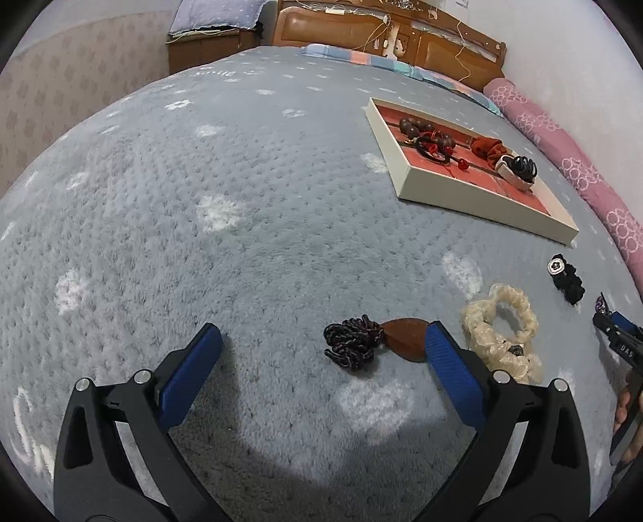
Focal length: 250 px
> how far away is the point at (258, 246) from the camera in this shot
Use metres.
0.15 m
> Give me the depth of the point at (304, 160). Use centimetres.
23 cm
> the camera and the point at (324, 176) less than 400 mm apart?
Yes
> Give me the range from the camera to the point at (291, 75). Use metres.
0.54 m
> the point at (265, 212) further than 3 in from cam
Yes
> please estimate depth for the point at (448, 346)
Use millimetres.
90 mm
